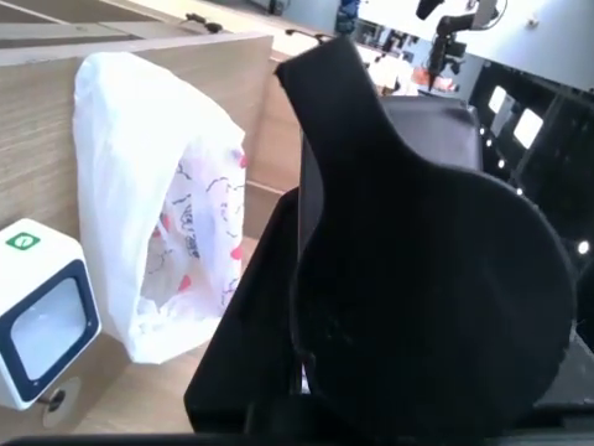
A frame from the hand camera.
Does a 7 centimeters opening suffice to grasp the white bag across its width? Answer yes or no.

No

